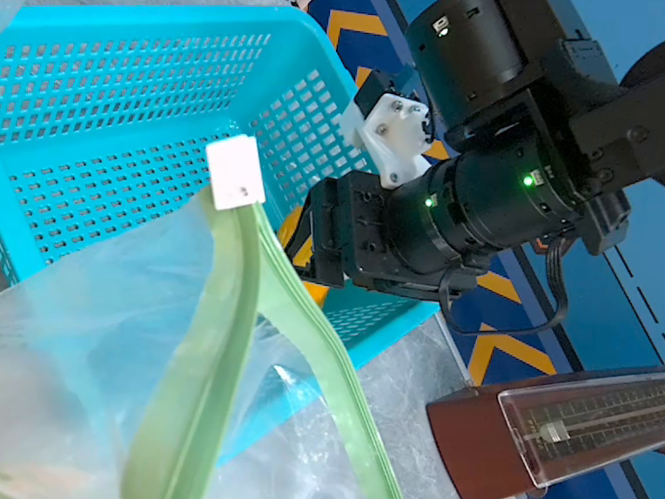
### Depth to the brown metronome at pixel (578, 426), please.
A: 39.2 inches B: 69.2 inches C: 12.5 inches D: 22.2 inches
D: 22.2 inches

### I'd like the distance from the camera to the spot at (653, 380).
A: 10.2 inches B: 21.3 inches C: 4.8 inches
B: 21.3 inches

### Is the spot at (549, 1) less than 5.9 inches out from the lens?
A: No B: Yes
A: No

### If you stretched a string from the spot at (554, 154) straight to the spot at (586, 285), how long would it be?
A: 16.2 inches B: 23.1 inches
A: 16.2 inches

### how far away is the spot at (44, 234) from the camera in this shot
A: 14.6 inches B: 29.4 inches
A: 14.6 inches

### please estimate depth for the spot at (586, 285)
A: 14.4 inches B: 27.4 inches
B: 27.4 inches

